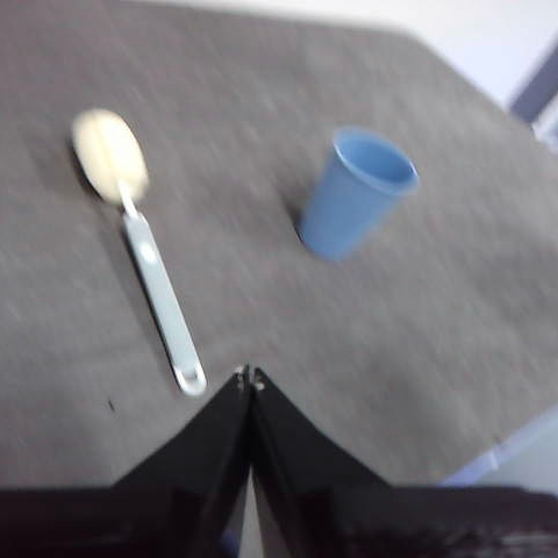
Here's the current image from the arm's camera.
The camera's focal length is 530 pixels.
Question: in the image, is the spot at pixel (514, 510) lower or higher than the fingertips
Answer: In the image, the spot at pixel (514, 510) appears lower than the fingertips.

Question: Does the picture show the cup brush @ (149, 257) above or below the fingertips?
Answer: The cup brush @ (149, 257) appears above the fingertips in the picture.

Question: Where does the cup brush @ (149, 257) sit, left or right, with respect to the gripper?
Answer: Left.

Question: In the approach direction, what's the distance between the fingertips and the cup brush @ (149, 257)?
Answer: 28.1cm or so.

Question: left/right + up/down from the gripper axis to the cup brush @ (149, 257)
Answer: Shift 7.9cm to the left and 5.7cm down.

